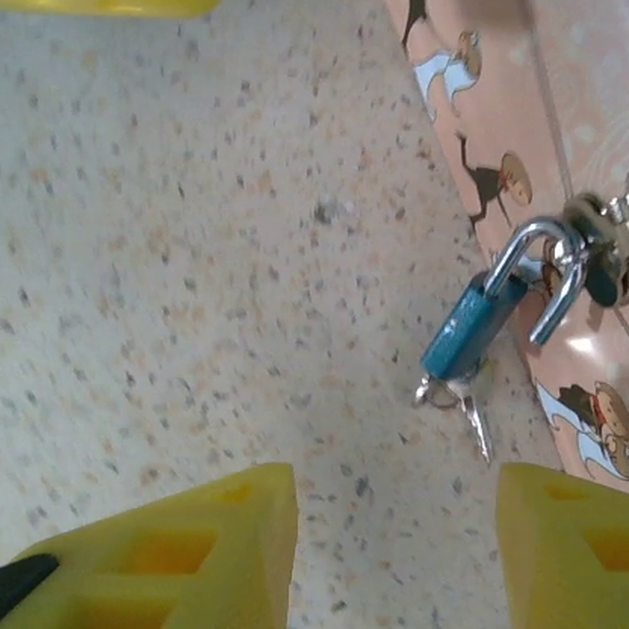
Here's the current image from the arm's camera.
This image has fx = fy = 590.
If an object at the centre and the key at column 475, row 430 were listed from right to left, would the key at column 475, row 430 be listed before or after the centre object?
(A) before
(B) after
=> A
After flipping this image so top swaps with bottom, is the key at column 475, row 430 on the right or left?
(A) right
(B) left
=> A
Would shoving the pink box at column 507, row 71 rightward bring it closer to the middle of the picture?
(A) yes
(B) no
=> B
